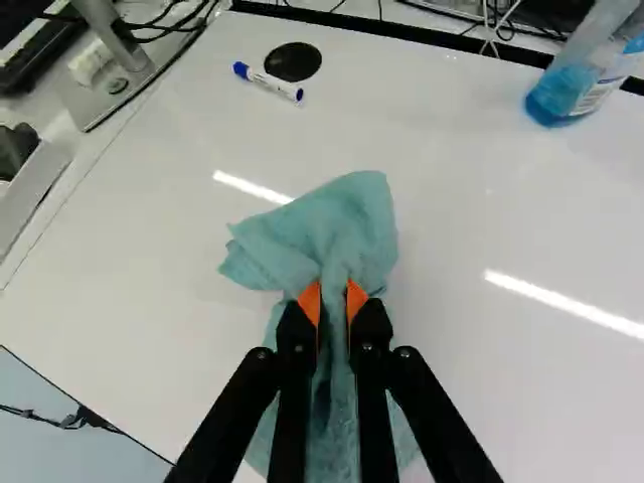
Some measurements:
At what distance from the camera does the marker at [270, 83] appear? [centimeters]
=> 34.1 centimeters
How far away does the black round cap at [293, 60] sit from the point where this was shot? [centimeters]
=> 37.0 centimeters
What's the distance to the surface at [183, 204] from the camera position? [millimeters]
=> 299 millimeters
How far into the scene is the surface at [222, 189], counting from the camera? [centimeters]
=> 30.2 centimeters
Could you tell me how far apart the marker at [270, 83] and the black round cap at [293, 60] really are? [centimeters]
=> 6.9 centimeters
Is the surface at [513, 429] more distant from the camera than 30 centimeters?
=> no
